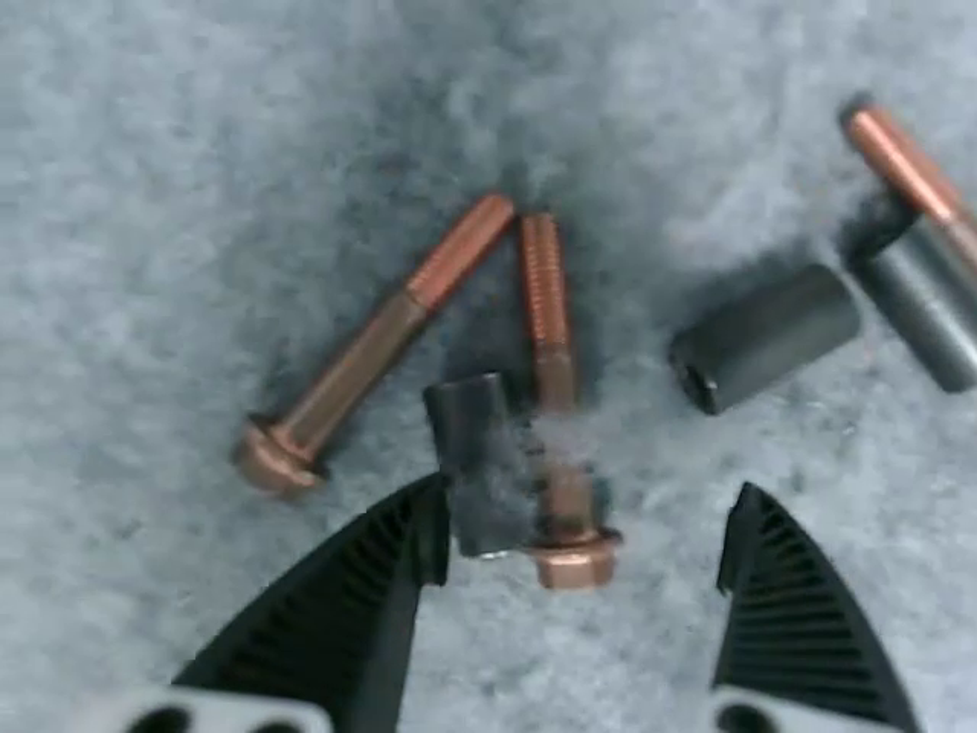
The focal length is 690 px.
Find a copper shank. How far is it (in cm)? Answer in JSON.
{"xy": [893, 153], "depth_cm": 14.5}
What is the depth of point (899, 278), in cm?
13.9
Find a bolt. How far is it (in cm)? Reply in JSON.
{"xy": [545, 327], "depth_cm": 14.1}
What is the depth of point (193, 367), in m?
0.144
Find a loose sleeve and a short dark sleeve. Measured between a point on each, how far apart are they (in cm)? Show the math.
Loose sleeve: at (764, 338), depth: about 13.7 cm
Short dark sleeve: at (477, 460), depth: about 13.5 cm
Offset across the image: about 6.2 cm
Depth offset = 13.7 - 13.5 = 0.2 cm
Distance = sqrt(offset across the image^2 + depth offset^2) = sqrt(6.2^2 + 0.2^2) = 6.2 cm
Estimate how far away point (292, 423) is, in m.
0.135
